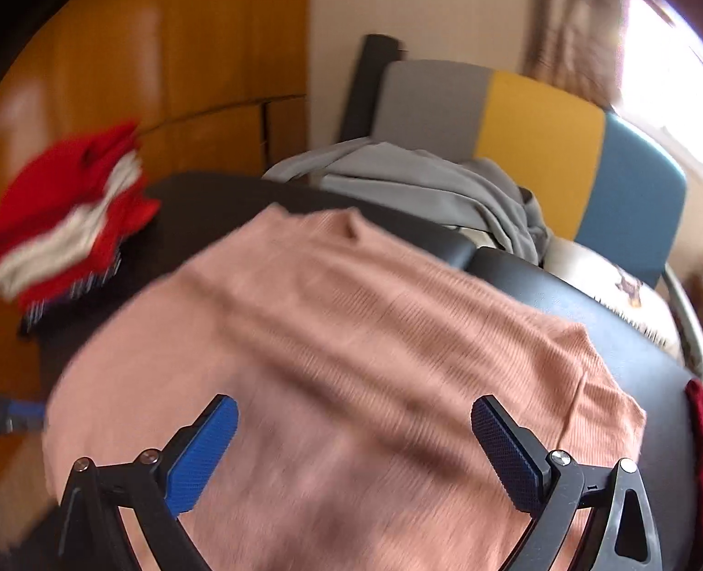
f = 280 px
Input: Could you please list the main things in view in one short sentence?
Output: I can see a pink garment on a dark surface, a stack of red and white cloth, a grey cloth, a multicoloured chair, a curtain, wooden panels and two gripper fingers.
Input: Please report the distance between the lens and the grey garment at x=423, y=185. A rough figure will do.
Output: about 641 mm
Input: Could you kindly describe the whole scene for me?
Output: A pink garment is spread over a dark surface in front of an open gripper with blue pads. A stack of red and white cloth sits to the left, and a grey cloth hangs by a chair with a grey, yellow and blue back. Wooden panels and a bright window are in the background.
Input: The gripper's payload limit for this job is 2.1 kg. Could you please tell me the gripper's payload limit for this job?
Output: The gripper's payload limit is 2.1 kg.
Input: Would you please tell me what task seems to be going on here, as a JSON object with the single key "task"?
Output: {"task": "handling or folding laundry"}
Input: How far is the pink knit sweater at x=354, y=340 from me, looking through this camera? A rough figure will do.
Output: about 197 mm
